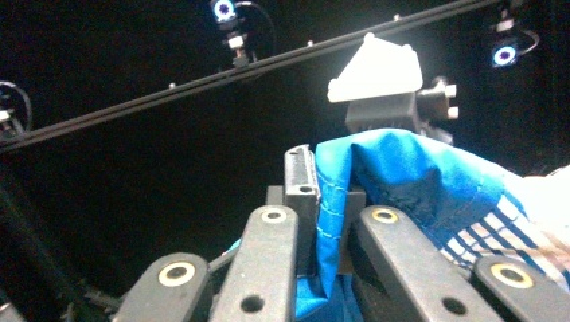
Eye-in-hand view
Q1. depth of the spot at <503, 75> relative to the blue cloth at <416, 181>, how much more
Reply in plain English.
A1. Looks like 894 millimeters.

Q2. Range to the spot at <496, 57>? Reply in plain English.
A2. Estimated at 935 millimeters.

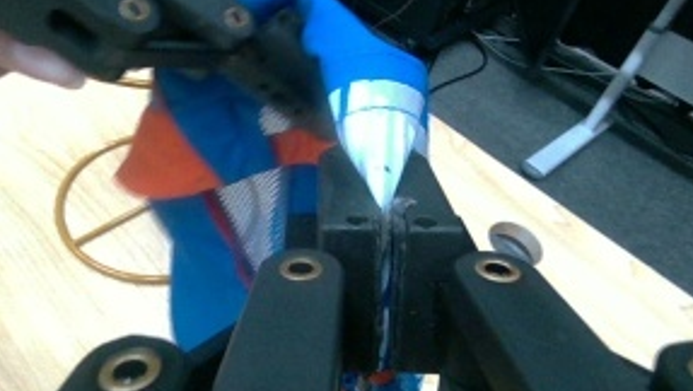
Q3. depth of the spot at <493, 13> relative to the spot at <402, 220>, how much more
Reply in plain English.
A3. Looks like 1931 millimeters.

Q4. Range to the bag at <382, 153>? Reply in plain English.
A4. Estimated at 96 millimeters.

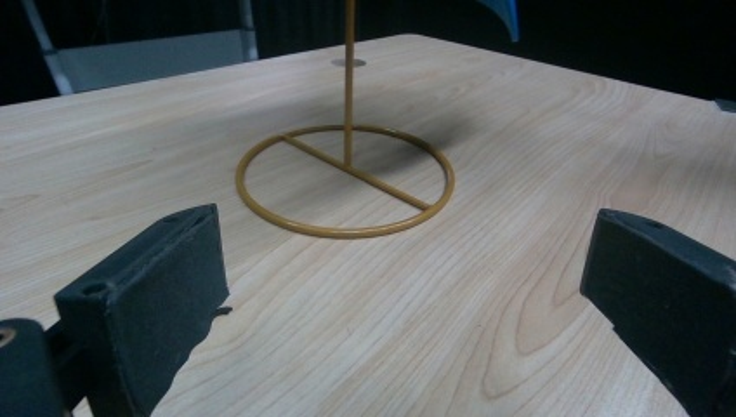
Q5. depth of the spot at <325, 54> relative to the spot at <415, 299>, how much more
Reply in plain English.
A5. Looks like 382 millimeters.

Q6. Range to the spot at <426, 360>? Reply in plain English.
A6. Estimated at 160 millimeters.

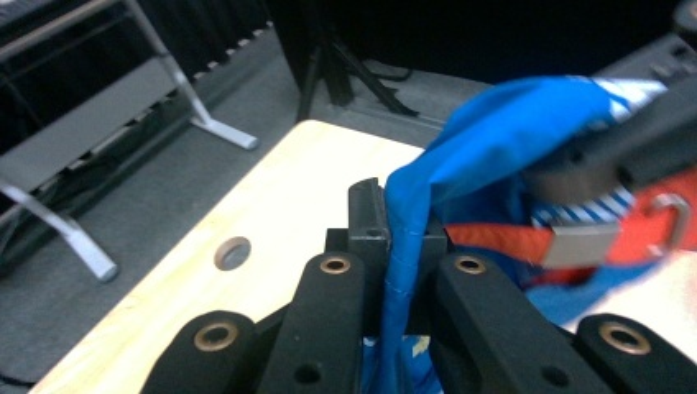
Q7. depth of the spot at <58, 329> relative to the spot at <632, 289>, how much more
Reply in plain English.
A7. Looks like 872 millimeters.

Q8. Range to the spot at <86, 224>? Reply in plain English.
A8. Estimated at 1511 millimeters.

